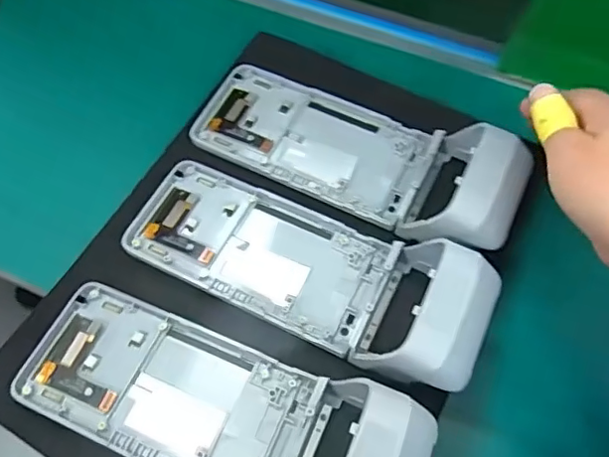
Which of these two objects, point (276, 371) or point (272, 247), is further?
point (272, 247)

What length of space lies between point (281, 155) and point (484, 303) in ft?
0.566

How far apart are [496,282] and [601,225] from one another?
0.065 metres

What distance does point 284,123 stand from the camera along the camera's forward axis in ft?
1.367

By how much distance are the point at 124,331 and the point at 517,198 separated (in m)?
0.252

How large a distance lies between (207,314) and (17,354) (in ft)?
0.370

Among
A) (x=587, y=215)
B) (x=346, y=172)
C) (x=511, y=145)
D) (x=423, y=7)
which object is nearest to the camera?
(x=587, y=215)

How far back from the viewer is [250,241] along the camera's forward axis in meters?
0.371

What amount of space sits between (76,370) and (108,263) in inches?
2.85

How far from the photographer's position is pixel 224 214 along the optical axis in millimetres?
379

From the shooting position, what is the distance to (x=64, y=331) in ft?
1.101

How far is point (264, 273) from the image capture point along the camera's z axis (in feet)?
1.172

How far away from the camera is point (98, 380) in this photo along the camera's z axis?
31.8 centimetres

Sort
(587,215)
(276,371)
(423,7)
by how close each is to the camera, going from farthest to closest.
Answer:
(423,7) > (276,371) > (587,215)

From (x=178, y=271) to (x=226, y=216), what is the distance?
50 millimetres

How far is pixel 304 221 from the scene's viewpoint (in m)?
0.377

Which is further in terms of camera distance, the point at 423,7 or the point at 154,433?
the point at 423,7

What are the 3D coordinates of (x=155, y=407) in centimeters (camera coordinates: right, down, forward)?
(-8.4, 10.1, 31.3)

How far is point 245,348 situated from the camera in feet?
1.088

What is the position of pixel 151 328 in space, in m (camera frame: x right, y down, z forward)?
(-0.093, 0.060, 0.336)

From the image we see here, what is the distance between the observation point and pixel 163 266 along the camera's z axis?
35.6cm

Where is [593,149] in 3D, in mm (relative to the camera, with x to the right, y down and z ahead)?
(147, -40, 294)

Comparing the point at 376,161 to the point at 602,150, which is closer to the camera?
the point at 602,150
